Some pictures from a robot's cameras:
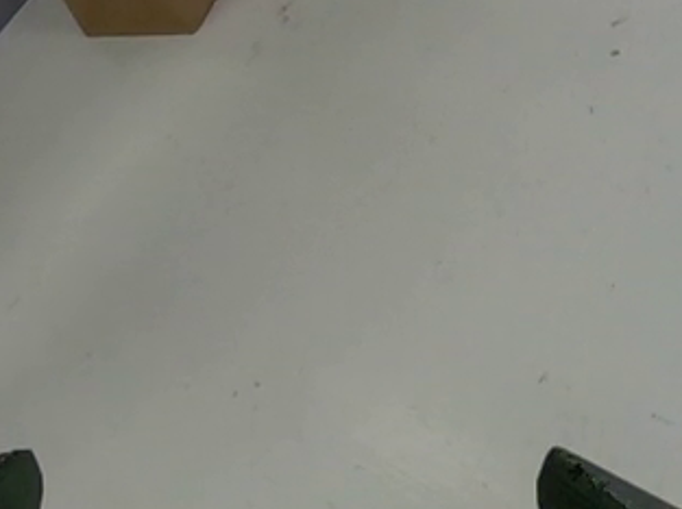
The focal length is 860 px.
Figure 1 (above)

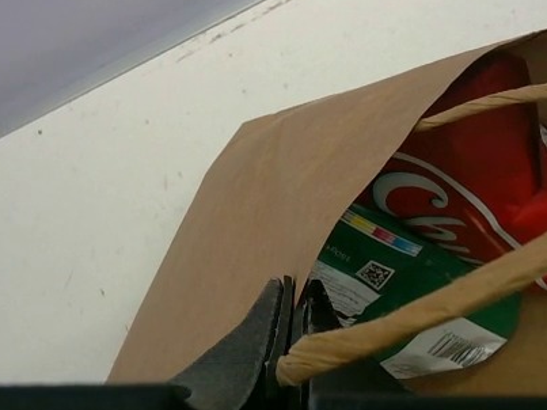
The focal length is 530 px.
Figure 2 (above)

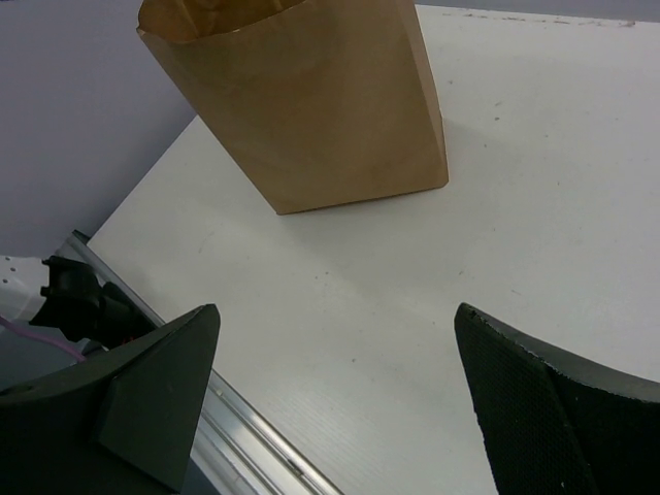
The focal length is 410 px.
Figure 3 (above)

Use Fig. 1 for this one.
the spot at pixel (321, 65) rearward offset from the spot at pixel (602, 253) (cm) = 15.9
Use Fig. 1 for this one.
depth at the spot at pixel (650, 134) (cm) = 52.7
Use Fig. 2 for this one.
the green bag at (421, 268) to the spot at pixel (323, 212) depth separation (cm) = 12.1
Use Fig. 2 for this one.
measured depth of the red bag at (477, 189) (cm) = 21.9
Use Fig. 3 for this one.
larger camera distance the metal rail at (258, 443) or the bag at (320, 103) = metal rail
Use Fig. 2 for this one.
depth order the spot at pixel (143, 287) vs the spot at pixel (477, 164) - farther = spot at pixel (143, 287)
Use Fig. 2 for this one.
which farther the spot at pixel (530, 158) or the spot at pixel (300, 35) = spot at pixel (300, 35)
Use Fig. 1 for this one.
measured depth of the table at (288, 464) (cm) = 48.3
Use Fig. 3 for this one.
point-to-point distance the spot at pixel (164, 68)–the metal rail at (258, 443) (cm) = 40.9
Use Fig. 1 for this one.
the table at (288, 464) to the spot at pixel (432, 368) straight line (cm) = 9.9
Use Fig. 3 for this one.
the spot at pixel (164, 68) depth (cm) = 38.9
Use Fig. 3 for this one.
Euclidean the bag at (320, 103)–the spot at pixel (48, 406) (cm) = 37.6
